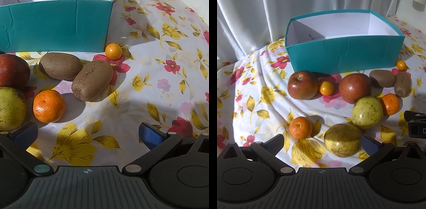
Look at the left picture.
> How about the mandarin near (49,105), does it exceed 2 centimeters across? Format: JSON
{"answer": true}
